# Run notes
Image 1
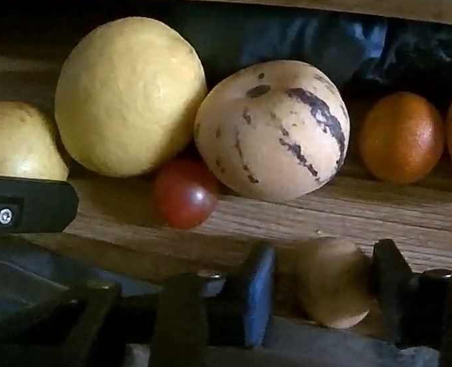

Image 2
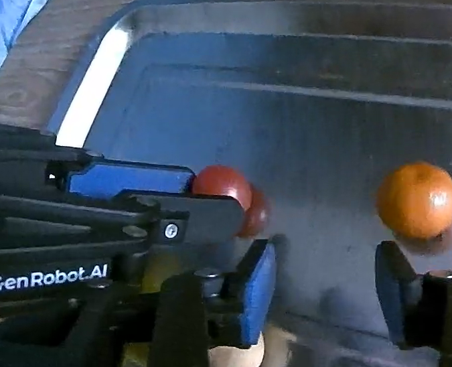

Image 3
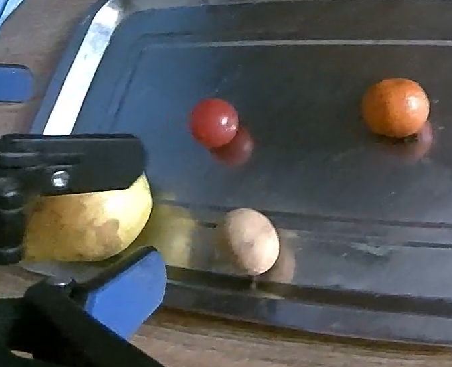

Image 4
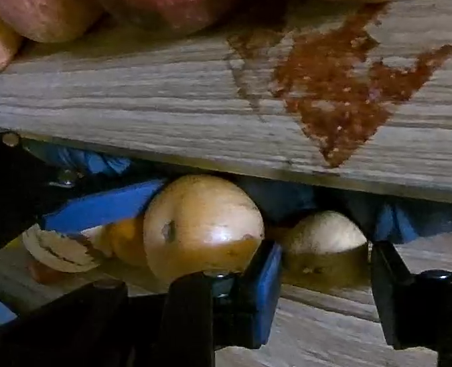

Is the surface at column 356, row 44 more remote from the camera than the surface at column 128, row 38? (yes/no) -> No.
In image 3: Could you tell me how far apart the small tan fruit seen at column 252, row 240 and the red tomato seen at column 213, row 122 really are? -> Best guess: 6.8 centimetres.
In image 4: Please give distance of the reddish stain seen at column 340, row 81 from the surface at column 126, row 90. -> About 8.3 centimetres, straight-line.
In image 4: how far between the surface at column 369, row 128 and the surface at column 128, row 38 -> ~10.9 centimetres
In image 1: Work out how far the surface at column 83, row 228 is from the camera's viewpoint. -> It's 19.7 centimetres away.
